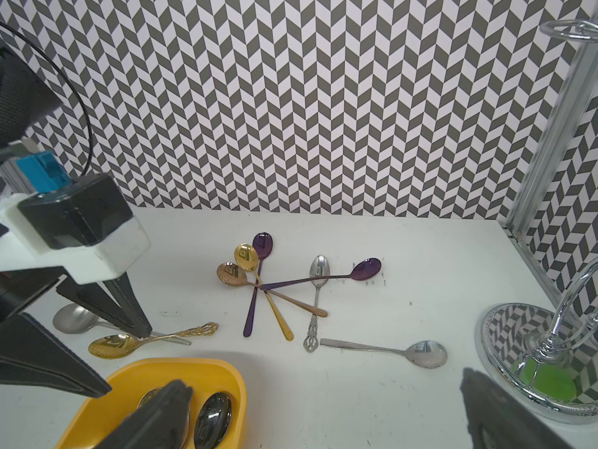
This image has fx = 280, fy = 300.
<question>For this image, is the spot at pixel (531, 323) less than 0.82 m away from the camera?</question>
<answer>Yes.</answer>
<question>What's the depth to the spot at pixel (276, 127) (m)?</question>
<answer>0.563 m.</answer>
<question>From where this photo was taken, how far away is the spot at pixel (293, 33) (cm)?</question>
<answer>47.6 cm.</answer>
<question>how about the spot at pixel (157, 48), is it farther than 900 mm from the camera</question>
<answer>No.</answer>
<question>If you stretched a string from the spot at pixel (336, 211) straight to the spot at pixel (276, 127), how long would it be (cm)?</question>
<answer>22.1 cm.</answer>
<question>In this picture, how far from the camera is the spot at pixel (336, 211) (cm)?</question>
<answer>65.0 cm.</answer>
